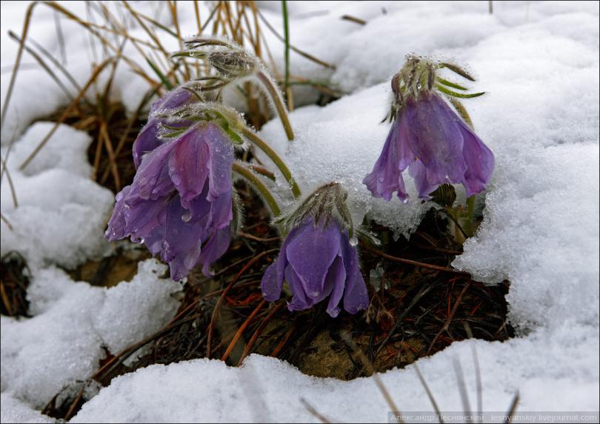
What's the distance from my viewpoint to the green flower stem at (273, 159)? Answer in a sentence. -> I'd say 36.9 cm.
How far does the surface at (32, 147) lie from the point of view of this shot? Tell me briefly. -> Around 53.4 cm.
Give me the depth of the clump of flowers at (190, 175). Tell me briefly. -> Roughly 32.9 cm from the viewpoint.
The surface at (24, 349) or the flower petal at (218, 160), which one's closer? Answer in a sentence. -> It looks like the flower petal at (218, 160) is nearer.
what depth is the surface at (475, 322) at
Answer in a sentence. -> The camera is 34.3 cm from the surface at (475, 322).
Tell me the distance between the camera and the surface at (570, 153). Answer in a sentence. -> It's about 35.4 cm away.
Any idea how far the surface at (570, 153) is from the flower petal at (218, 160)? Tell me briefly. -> ~13.1 cm
